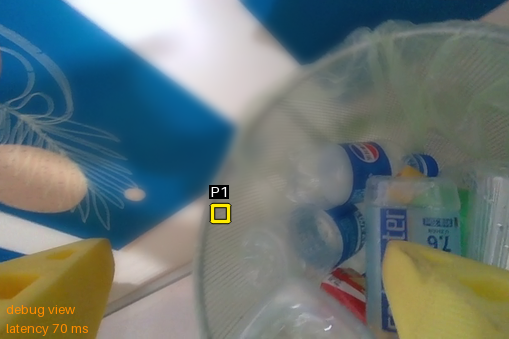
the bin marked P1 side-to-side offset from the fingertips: 0.023 m left
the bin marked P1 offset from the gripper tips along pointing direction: 0.154 m
